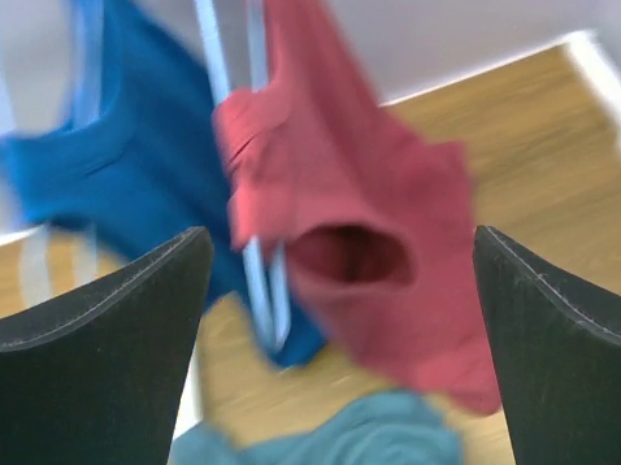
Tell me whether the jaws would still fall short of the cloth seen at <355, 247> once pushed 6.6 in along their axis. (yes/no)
no
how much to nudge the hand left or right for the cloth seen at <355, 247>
right: 0.1 in
